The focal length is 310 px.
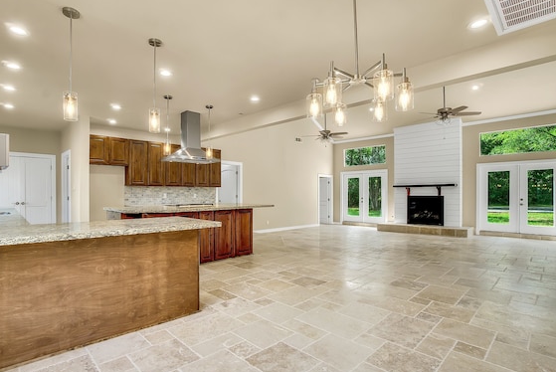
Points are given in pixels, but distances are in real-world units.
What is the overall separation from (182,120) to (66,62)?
2.45 metres

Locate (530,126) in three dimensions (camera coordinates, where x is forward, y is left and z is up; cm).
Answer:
(756, -597, 141)

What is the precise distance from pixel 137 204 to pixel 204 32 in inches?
201

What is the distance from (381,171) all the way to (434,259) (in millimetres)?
5111

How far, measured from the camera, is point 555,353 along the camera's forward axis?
87.3 inches

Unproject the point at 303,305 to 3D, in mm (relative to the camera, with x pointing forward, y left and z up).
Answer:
(2996, -246, -1168)

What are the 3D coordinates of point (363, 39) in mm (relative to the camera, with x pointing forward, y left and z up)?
(3265, -895, 1548)

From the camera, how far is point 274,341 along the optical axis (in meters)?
2.28

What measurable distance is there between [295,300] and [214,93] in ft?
11.3

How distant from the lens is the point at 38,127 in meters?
6.87

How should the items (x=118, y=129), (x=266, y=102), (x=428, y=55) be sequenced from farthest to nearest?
1. (x=118, y=129)
2. (x=266, y=102)
3. (x=428, y=55)

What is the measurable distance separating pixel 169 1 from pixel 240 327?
278 cm

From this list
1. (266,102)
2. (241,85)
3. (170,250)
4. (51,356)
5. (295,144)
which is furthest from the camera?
(295,144)

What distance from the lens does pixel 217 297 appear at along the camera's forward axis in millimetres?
3172

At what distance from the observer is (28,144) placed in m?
6.93

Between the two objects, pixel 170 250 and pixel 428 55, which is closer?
pixel 170 250

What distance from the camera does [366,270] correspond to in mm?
4451

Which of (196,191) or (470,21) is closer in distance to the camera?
(470,21)

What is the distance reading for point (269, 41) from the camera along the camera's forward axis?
3254 mm

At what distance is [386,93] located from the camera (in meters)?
2.31

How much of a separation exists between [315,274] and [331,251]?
70.2 inches

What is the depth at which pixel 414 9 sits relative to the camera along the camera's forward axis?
2.75 meters
